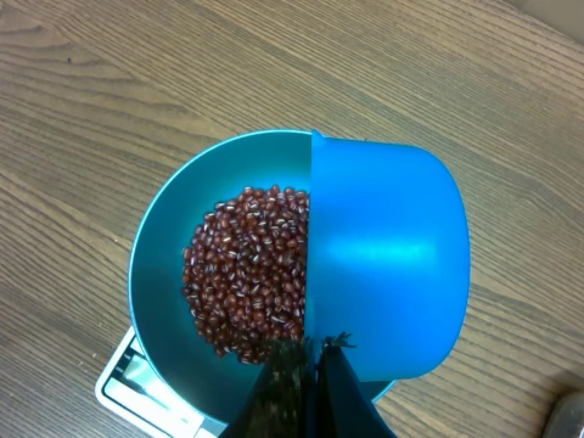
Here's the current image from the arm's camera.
<question>The point at (512, 196) or the point at (455, 201): which one is farther away from the camera?</question>
<answer>the point at (512, 196)</answer>
<question>Is it more than 600 mm from the camera to the point at (540, 250)? Return a boolean.</question>
<answer>false</answer>
<question>What's the distance to the point at (282, 29) from the camera position (millimeters)?</question>
<answer>355 mm</answer>
<question>depth of the point at (66, 276)
Report lengths in millimeters.</question>
<answer>316 mm</answer>
<question>depth of the point at (9, 258)
Report lengths in millimeters.</question>
<answer>318 mm</answer>
<question>What's the range from the camera to the point at (99, 232) (millimeters)?</question>
<answer>322 mm</answer>
<question>Find the real distance, not the image one, between the point at (455, 201) and the point at (540, 250). Report lengths in millimeters.</question>
<answer>270 mm</answer>
